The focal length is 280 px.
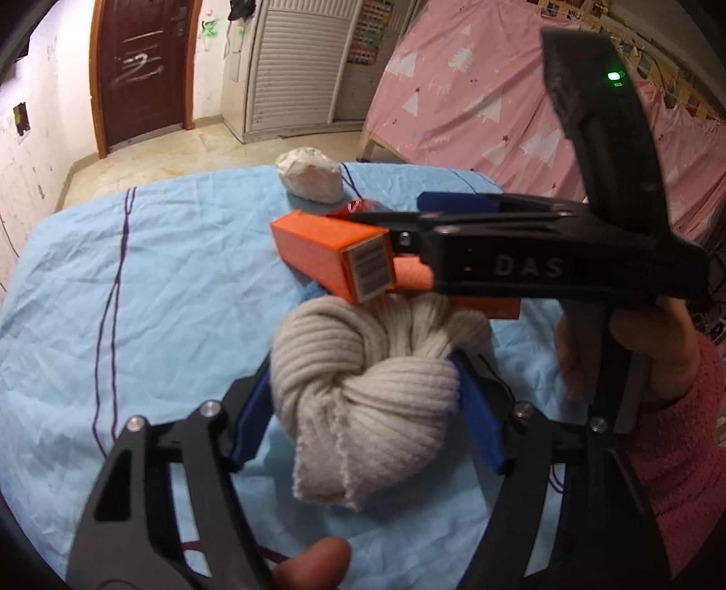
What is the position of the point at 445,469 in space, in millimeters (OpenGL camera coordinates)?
(39, -91, -113)

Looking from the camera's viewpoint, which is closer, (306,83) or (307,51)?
(307,51)

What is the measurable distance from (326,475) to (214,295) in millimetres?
116

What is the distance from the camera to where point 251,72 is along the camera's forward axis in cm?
131.5

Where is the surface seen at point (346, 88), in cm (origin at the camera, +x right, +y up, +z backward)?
(-17.2, 166.6, -192.3)

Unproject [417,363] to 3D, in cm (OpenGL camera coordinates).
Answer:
(1.8, -2.7, -9.5)

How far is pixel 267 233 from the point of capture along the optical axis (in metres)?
0.184

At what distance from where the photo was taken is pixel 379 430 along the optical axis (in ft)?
0.271

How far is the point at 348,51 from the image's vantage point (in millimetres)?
1606

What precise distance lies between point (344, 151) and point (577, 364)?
7.062 ft

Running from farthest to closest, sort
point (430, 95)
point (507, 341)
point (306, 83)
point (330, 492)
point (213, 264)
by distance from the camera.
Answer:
point (306, 83) > point (430, 95) > point (507, 341) > point (213, 264) > point (330, 492)

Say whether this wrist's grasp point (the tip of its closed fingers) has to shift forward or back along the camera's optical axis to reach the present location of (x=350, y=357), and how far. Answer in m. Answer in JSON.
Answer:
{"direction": "back", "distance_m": 0.033}

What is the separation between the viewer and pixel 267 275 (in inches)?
6.41

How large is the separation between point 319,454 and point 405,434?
2.9 cm

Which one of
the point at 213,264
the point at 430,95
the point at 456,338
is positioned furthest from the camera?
the point at 430,95

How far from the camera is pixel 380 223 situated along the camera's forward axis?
0.399 ft

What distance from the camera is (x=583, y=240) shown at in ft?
0.205

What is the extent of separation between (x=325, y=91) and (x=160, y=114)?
1405 millimetres

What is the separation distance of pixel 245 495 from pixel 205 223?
0.174 m

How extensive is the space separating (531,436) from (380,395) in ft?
0.165

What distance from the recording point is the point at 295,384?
0.087m

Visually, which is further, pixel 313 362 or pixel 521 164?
pixel 521 164

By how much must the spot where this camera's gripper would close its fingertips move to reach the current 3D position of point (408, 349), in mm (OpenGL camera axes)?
(16, 10, 23)

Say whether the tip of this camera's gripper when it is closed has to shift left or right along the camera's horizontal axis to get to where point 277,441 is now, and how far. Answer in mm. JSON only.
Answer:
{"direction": "left", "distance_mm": 39}

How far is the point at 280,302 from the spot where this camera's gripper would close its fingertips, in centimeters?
6.0

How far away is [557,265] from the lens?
2.64 inches
